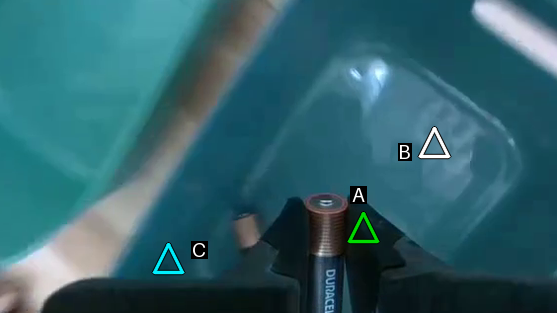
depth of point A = 8 cm.
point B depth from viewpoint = 16 cm.
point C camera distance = 15 cm.
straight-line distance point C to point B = 14 cm.
